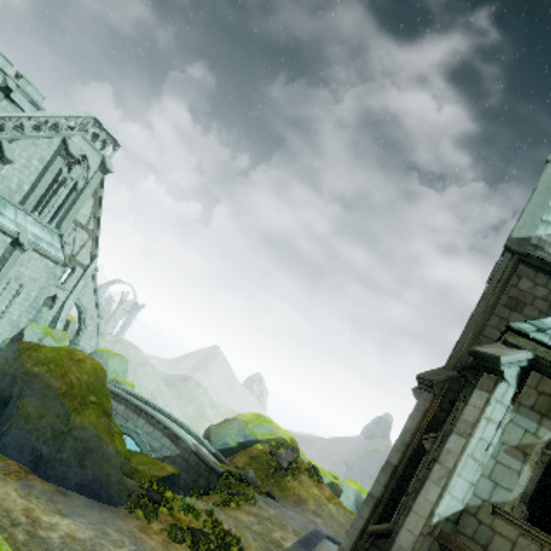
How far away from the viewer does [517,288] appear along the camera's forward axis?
19814 mm

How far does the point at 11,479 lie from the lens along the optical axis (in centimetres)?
1538

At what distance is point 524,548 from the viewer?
879 cm

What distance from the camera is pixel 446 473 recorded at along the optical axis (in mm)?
9126

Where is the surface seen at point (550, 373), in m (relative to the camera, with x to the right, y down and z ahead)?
(4.61, 1.66, 9.38)

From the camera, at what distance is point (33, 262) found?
1213 inches

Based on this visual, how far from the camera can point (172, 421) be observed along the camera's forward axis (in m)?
35.8

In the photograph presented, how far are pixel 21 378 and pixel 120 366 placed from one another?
22.7m

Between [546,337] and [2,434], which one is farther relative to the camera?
[2,434]

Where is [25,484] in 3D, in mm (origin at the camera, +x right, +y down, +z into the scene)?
(-7160, 5972, 15577)

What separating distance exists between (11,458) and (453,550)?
1353cm

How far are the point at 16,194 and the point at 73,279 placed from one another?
42.2 feet

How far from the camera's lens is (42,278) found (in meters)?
31.9

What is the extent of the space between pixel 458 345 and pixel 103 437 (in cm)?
1262

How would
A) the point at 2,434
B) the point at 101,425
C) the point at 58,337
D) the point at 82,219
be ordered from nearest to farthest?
the point at 2,434, the point at 101,425, the point at 58,337, the point at 82,219

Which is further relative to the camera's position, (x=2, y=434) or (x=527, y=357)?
(x=2, y=434)

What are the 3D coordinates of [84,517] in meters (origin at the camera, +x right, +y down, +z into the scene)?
(-5.53, 6.98, 15.73)

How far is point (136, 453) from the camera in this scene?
77.8 feet

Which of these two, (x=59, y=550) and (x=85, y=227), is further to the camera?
(x=85, y=227)

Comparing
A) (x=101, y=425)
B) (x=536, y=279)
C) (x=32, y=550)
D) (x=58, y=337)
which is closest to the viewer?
(x=32, y=550)

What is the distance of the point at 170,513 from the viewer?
61.8ft

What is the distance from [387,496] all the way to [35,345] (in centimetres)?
1312

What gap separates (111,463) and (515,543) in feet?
43.7
